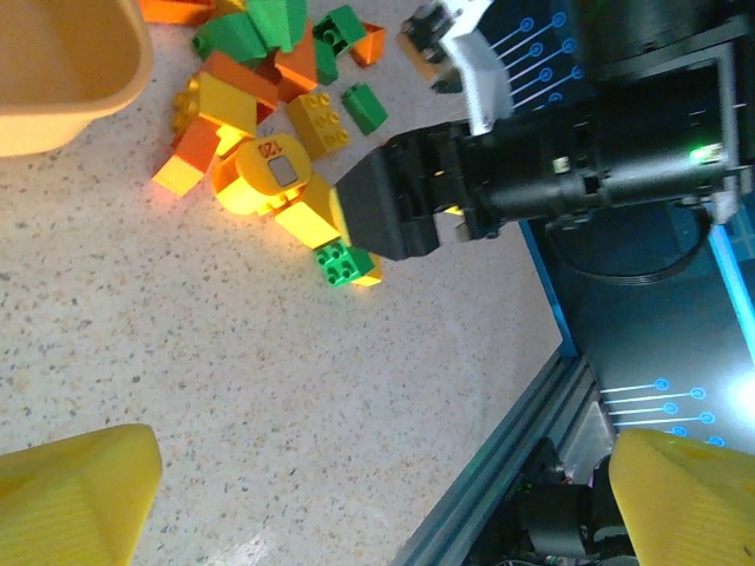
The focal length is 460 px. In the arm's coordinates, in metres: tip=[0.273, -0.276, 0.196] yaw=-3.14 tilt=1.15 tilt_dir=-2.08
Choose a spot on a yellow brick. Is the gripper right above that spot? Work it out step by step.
Yellow brick: at (313, 117)
Where the gripper would land: (87, 474)
Error right in the picture ≈ 0.084 m
Error up in the picture ≈ 0.262 m
Picture right, in the arm's axes = (cos(yaw), sin(yaw)) = (cos(-3.14), sin(-3.14)) = (-1.000, -0.002)
Picture up, in the arm's axes = (-sin(yaw), cos(yaw)) = (0.002, -1.000)
Move = error right * picture right + error up * picture up = 0.084 * (-1.000, -0.002) + 0.262 * (0.002, -1.000) = (-0.083, -0.262) m
Target = tip + move = (0.273, -0.276) + (-0.083, -0.262) = (0.190, -0.538) m
Length of the move = sqrt((-0.083)^2 + (-0.262)^2) = 0.275 m
Lined up (within 0.02 m)? 0.275 >= 0.02, so no
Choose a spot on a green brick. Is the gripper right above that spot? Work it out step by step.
Green brick: at (362, 105)
Where the gripper would land: (87, 474)
Error right in the picture ≈ 0.140 m
Error up in the picture ≈ 0.320 m
Picture right, in the arm's axes = (cos(yaw), sin(yaw)) = (cos(-3.14), sin(-3.14)) = (-1.000, -0.002)
Picture up, in the arm's axes = (-sin(yaw), cos(yaw)) = (0.002, -1.000)
Move = error right * picture right + error up * picture up = 0.140 * (-1.000, -0.002) + 0.320 * (0.002, -1.000) = (-0.139, -0.320) m
Target = tip + move = (0.273, -0.276) + (-0.139, -0.320) = (0.134, -0.596) m
Length of the move = sqrt((-0.139)^2 + (-0.320)^2) = 0.349 m
Lined up (within 0.02 m)? 0.349 >= 0.02, so no
